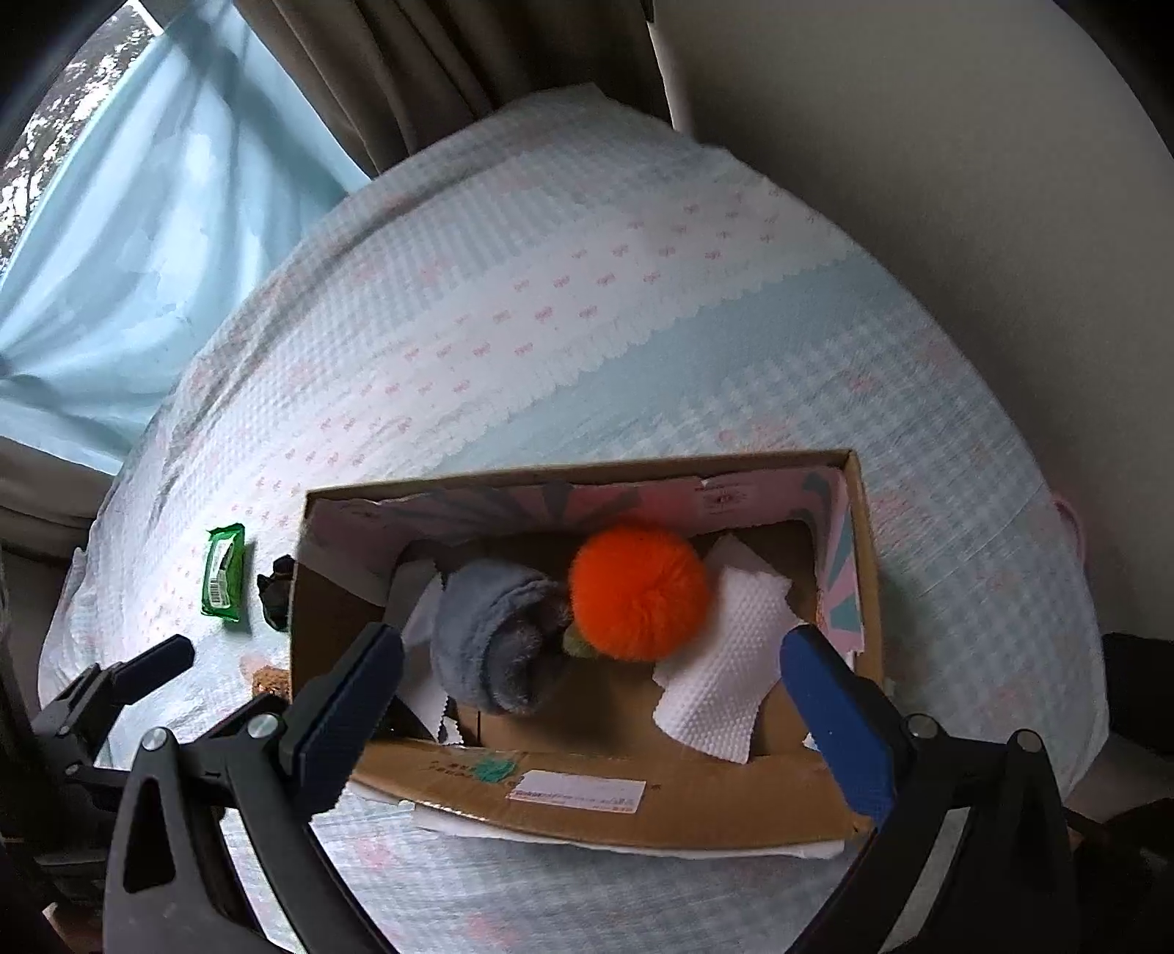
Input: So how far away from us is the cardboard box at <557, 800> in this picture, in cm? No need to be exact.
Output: 18 cm
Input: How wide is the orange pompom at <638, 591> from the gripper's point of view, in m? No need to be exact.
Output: 0.07 m
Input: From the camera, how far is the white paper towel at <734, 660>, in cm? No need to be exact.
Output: 21 cm
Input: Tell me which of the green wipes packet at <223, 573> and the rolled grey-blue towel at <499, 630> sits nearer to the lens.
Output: the rolled grey-blue towel
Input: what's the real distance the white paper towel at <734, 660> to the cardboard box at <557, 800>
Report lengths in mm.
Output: 112 mm
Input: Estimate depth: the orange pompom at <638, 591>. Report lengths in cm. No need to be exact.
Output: 21 cm
